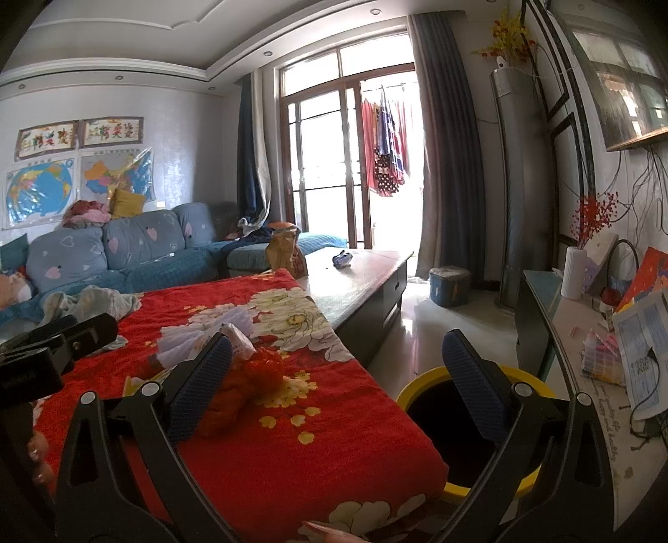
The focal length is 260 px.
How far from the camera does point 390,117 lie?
8.463 feet

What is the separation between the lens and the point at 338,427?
0.228 metres

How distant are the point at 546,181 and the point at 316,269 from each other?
1689mm

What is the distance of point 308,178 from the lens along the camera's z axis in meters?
2.892

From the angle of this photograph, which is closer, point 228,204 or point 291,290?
point 291,290

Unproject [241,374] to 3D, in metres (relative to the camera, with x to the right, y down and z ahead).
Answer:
(-0.110, 0.129, 0.274)

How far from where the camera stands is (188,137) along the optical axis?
2767 mm

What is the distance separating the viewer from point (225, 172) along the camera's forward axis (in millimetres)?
3306

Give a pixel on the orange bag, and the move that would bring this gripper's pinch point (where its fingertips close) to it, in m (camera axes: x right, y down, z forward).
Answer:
(246,384), offset (-0.103, 0.103, 0.137)

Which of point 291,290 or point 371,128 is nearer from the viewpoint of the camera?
point 291,290

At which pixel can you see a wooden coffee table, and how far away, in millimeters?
[359, 276], 1287 millimeters

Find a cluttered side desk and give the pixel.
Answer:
[604, 404]

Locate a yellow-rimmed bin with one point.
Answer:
[459, 401]

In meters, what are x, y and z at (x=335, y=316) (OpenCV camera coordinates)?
(0.004, 0.169, 0.851)

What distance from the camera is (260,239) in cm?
240.9

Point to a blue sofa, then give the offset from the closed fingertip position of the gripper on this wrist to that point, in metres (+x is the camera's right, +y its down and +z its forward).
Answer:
(125,259), offset (-2.082, -0.098, 1.829)

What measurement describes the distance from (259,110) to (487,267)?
3.016 meters

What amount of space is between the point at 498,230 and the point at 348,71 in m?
2.256

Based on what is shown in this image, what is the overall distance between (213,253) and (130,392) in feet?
7.352

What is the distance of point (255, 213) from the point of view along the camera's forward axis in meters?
2.794

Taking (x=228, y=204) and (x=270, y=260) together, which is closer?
(x=270, y=260)

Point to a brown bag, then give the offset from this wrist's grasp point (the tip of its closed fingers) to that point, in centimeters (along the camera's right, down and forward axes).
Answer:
(284, 251), offset (-23.9, -10.6, 110.0)

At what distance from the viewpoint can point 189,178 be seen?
2.893 m
